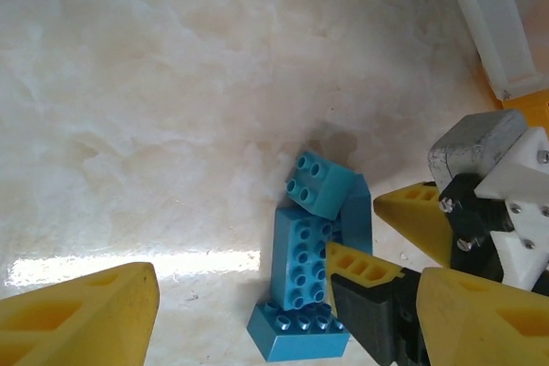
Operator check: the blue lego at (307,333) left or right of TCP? Right
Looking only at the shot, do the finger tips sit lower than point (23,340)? No
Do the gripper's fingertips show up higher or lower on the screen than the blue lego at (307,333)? Higher
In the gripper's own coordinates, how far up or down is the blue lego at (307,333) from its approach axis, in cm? Down: 13.9 centimeters
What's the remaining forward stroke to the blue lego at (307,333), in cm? 9.2 centimeters
